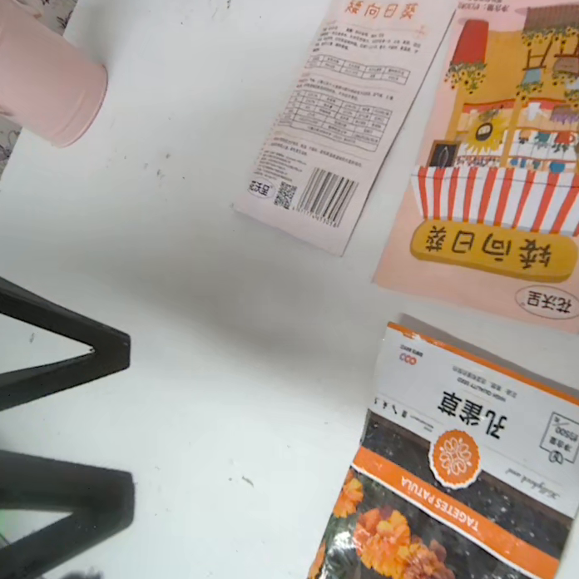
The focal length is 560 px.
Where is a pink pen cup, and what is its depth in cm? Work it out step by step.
Position in the image: (21, 71)
Edges: (5, 117), (52, 31)
Apparent span = sqrt((52 - 5)^2 + (117 - 31)^2) = 98 px
True span ≈ 8.5 cm
Depth = focal length * true span / apparent span = 560 * 8.5 / 98 = 48.6 cm
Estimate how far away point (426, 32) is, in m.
0.351
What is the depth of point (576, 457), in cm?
23.4
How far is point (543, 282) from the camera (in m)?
0.264
